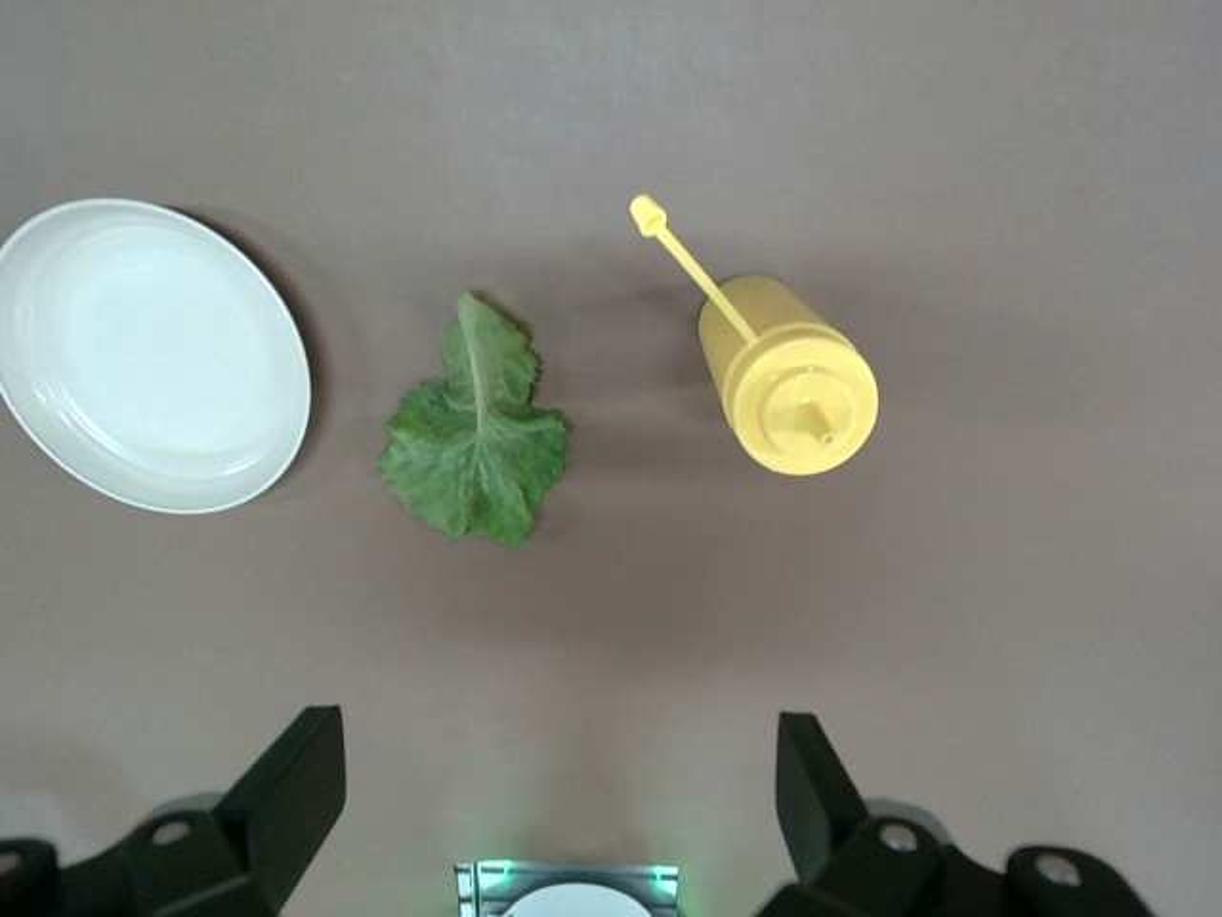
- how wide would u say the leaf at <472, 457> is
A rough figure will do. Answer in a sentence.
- Measured across, the leaf at <472, 457> comes to 110 mm.
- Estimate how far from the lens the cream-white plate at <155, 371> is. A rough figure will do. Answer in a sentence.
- The image puts the cream-white plate at <155, 371> at a depth of 474 mm.
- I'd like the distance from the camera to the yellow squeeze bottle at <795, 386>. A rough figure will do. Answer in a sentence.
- Seen from the camera, the yellow squeeze bottle at <795, 386> lies at a depth of 300 mm.
